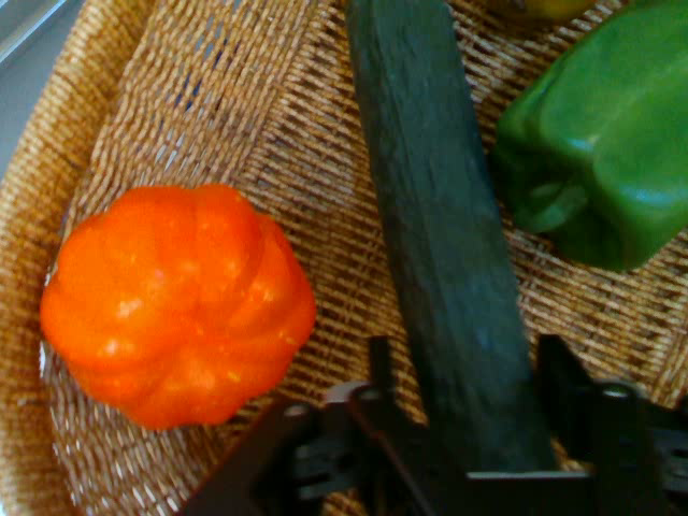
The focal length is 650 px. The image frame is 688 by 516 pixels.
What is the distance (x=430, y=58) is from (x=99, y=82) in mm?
104

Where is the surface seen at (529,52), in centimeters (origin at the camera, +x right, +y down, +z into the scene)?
(7.1, -7.9, 25.0)

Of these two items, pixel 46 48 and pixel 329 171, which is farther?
pixel 46 48

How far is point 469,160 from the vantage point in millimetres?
202

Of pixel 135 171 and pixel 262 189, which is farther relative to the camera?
pixel 262 189

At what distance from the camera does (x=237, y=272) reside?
18.6 centimetres

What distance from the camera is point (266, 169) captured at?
25.9 centimetres

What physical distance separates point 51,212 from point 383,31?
12.0cm

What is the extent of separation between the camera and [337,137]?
0.846 ft

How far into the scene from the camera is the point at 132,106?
222 mm

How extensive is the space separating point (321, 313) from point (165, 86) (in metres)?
0.100

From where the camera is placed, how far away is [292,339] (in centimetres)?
20.2

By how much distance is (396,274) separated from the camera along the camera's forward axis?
0.679 feet

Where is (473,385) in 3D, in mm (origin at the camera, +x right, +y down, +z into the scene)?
(37, 36, 185)

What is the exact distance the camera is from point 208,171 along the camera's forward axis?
25.0 cm

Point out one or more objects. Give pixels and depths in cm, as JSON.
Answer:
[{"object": "wicker basket", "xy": [43, 162], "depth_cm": 19.8}, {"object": "green bell pepper", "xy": [601, 162], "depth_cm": 18.2}, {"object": "orange ribbed tomato", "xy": [177, 301], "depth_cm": 18.4}, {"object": "long dark green cucumber", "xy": [440, 216], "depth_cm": 19.7}]

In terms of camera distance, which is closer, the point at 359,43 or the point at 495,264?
the point at 495,264

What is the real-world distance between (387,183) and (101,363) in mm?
102
